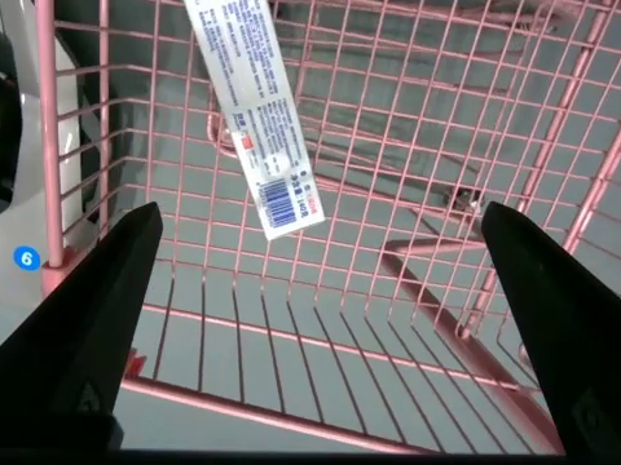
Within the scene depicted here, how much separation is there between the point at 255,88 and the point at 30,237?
2.394 feet

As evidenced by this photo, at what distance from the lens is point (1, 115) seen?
677mm

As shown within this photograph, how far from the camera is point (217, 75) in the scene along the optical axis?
0.241 m

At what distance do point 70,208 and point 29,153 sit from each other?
117 mm

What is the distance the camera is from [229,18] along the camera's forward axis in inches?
8.93

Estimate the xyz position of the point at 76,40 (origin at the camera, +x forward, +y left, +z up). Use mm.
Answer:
(714, 410, 337)

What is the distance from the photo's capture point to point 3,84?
0.663 metres

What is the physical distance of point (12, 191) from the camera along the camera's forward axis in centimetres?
72.8

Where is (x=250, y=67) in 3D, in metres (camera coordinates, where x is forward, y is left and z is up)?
(0.243, 0.035, 0.095)

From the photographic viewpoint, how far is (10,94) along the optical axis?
0.672m

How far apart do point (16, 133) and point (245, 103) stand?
657 millimetres

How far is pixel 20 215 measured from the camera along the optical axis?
2.456ft

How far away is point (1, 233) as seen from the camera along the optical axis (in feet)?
2.493
